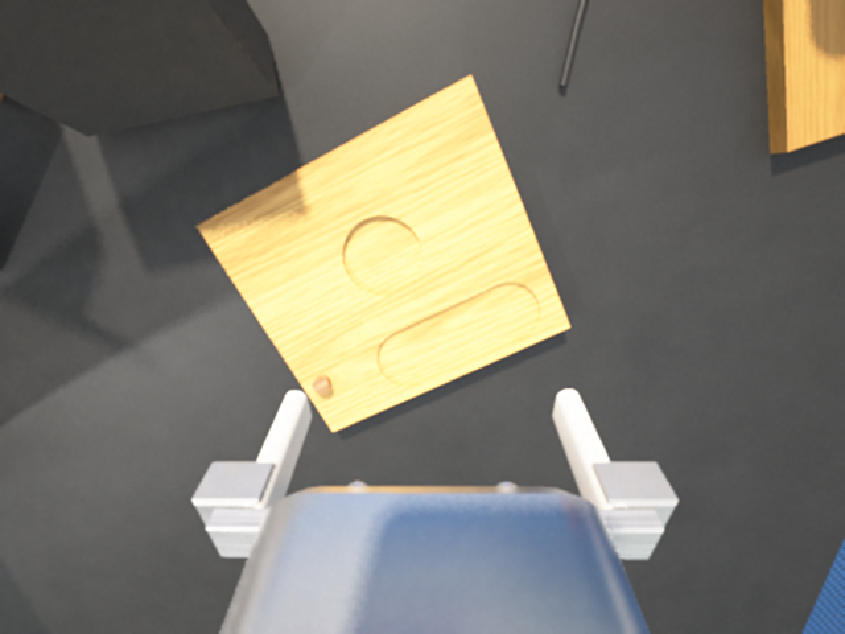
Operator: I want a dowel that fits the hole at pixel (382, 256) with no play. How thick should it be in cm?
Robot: 5.2
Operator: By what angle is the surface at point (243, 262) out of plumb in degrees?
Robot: 90
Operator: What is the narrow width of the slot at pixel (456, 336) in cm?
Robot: 4.4
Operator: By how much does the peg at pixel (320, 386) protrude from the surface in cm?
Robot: 0.7
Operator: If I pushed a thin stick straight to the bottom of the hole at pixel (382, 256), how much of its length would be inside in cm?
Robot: 0.4
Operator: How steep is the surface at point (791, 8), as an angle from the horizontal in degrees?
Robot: 1
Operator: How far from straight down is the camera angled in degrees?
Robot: 18
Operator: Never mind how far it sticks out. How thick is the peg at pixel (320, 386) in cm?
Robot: 1.2
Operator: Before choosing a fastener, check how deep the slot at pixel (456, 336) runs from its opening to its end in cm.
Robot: 0.3
